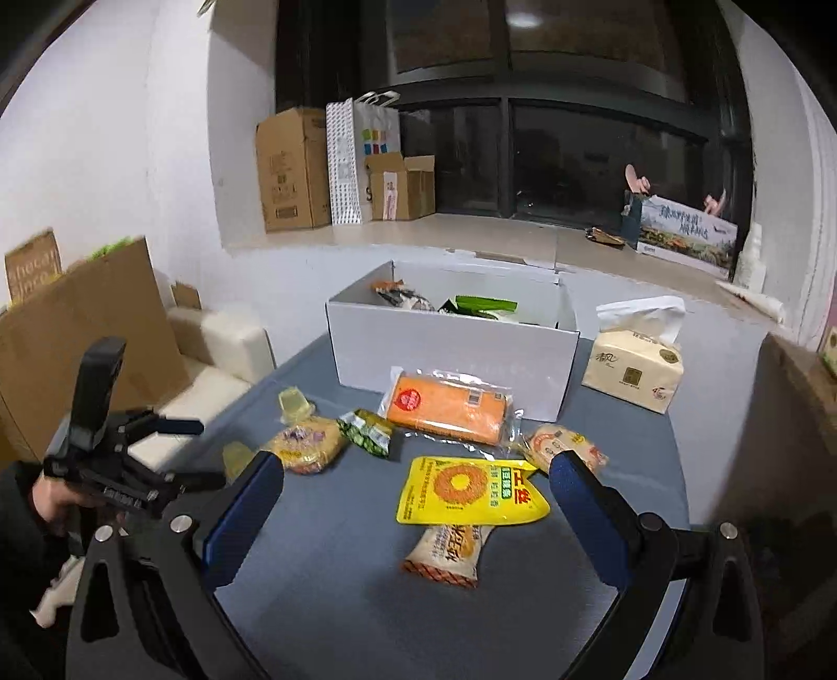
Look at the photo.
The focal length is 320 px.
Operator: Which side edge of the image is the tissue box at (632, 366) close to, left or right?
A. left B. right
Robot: B
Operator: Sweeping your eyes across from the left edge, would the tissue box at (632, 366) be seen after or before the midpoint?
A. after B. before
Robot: A
